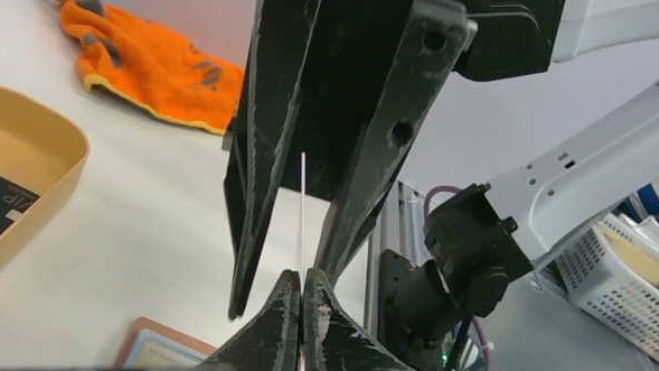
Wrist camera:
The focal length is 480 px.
Operator: Please say whether the tan tray near 52,139 lies to the right of the robot's hand.
Robot: Nope
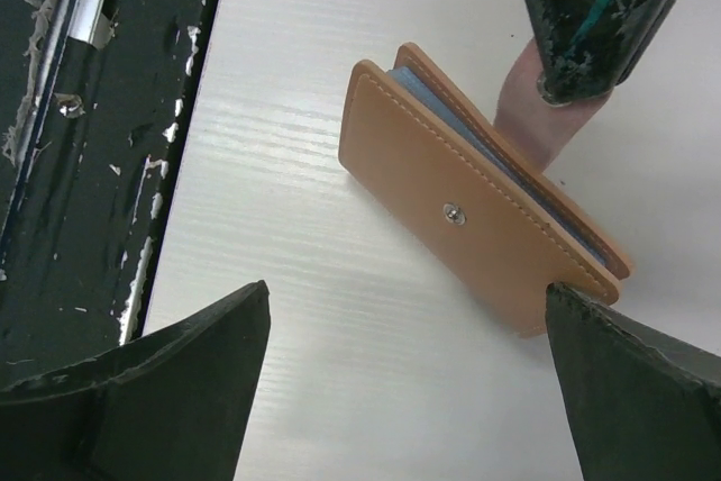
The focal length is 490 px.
Operator: Please say whether the blue strip near 494,154 lies to the right of the robot's hand.
Robot: Yep
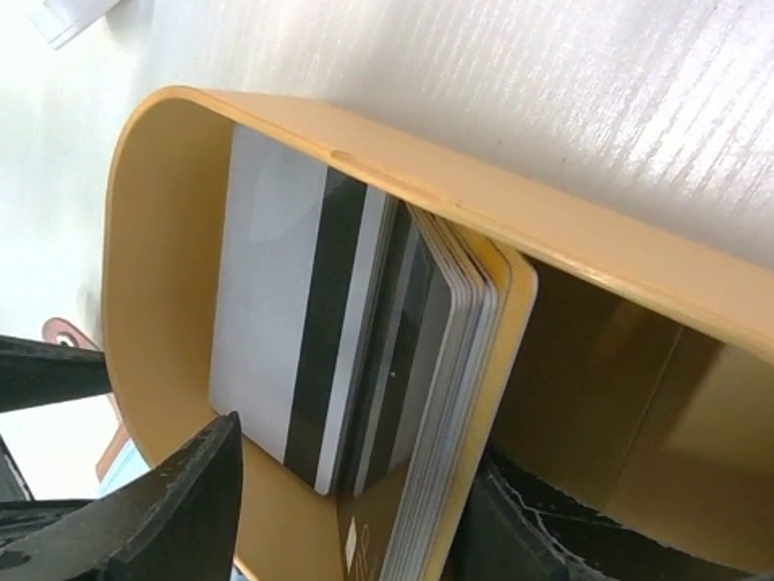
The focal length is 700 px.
Operator: Please say whether the credit cards near 400,363 lies to the right of the robot's hand.
Robot: Yep
